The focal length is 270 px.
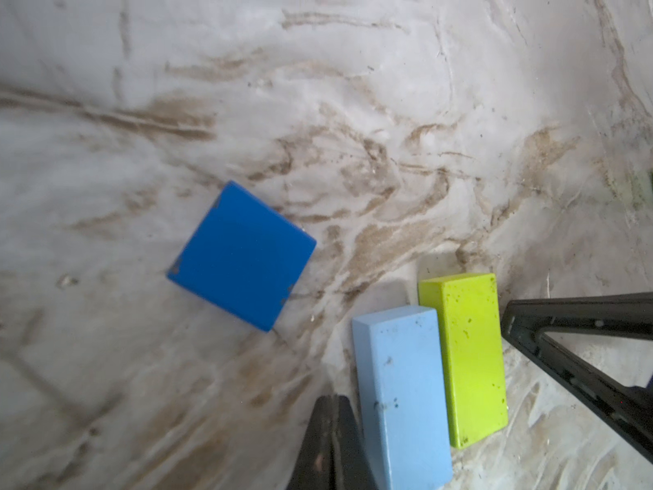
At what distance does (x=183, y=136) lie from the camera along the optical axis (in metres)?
0.087

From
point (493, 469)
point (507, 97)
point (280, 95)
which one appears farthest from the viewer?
point (507, 97)

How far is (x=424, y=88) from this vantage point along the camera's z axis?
0.409 ft

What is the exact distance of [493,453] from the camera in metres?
0.125

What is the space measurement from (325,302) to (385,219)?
40 millimetres

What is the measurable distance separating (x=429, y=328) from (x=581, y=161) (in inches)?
6.33

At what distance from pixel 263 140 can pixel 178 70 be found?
30 millimetres

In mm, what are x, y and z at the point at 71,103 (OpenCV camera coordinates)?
(-68, -35, 78)

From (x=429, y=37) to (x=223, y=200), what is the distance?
0.120 m

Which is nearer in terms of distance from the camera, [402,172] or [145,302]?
[145,302]

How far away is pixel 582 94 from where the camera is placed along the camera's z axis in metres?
0.173

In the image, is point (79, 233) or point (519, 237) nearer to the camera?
point (79, 233)

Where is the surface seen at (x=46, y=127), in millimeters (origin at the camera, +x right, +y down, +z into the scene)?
(-73, -28, 76)

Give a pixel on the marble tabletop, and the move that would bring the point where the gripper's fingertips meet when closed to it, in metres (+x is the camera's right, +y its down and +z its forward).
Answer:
(119, 128), offset (-0.061, -0.086, -0.010)

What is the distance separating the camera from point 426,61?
12.6 centimetres

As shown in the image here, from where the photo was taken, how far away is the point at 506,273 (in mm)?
137

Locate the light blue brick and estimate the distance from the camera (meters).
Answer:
(398, 395), 0.092 meters

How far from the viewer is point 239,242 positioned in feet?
0.251

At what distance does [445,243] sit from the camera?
0.404ft
